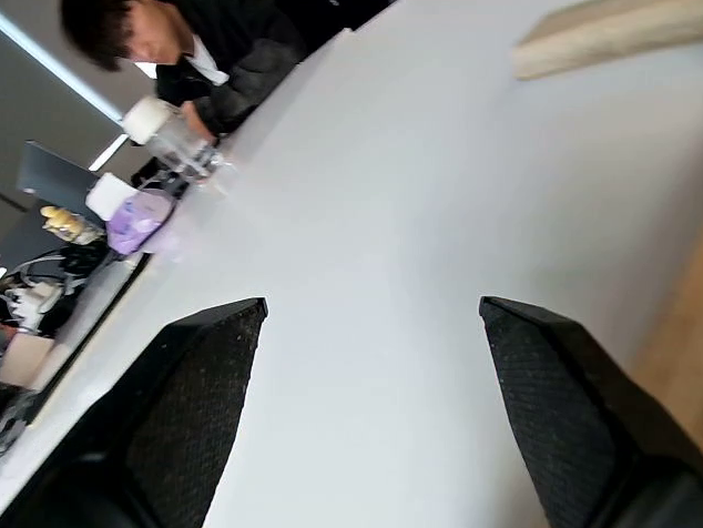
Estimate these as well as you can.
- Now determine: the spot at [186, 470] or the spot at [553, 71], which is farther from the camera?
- the spot at [553, 71]
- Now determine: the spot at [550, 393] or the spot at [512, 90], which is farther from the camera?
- the spot at [512, 90]
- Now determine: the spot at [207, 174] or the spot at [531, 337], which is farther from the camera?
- the spot at [207, 174]
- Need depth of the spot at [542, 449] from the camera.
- 65 mm
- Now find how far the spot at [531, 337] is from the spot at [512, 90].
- 195 mm
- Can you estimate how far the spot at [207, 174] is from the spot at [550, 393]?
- 716 mm
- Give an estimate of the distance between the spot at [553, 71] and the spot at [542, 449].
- 213 mm
